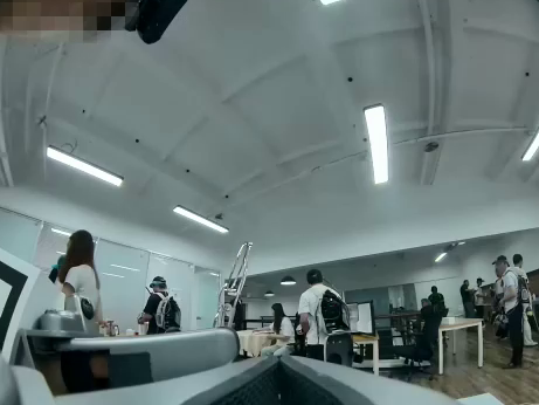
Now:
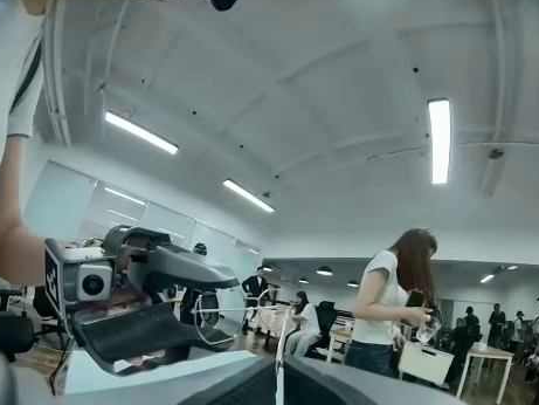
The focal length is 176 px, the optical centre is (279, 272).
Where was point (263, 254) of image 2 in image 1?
[224, 275]
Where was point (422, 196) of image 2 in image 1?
[366, 196]
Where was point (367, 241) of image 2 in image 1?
[323, 246]
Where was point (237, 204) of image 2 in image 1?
[190, 229]
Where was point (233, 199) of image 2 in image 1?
[185, 225]
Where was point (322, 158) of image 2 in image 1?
[268, 174]
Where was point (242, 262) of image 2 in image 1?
[204, 287]
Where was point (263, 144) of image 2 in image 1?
[209, 167]
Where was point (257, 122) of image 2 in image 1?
[201, 145]
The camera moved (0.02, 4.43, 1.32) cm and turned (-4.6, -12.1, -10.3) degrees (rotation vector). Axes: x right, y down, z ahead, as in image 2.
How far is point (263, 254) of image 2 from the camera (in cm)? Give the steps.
Match in image 1: (224, 275)
Lens distortion: small
Without the rotation = (224, 275) rotated by (4.6, 12.1, 10.3) degrees = (264, 255)
Shift in x = 264 - 263 = 1 px, too small to triangulate
Estimated depth ≈ 514.9 cm
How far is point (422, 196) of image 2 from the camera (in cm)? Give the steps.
Match in image 1: (366, 196)
Lens distortion: too large to triangulate
Estimated depth ≈ 258.6 cm
